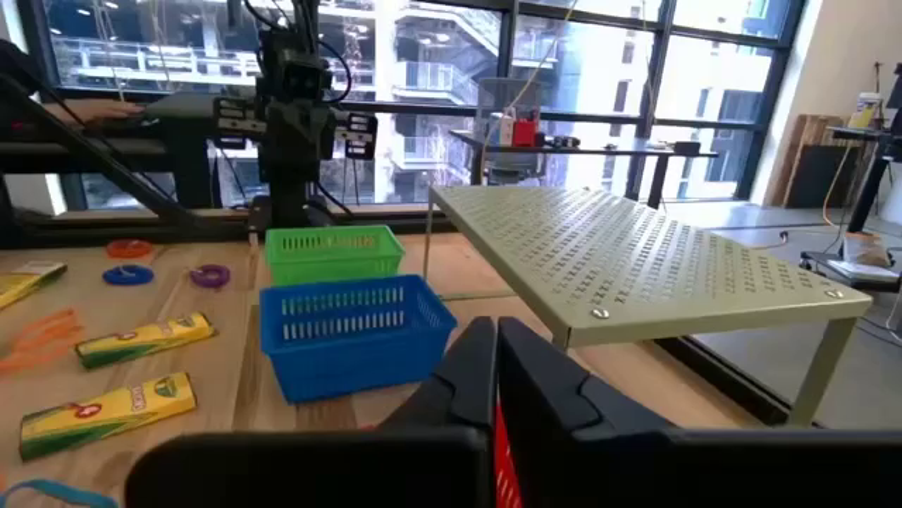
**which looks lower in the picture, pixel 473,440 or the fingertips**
Pixel 473,440 is lower in the picture.

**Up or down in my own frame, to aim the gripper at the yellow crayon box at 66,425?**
Move the gripper down.

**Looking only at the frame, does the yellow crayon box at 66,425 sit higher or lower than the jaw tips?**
In the frame, the yellow crayon box at 66,425 appears lower than the jaw tips.

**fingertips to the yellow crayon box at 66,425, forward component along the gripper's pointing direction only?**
14.6 cm in the pointing direction.

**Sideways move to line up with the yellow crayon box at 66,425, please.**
That's 27.4 cm left.

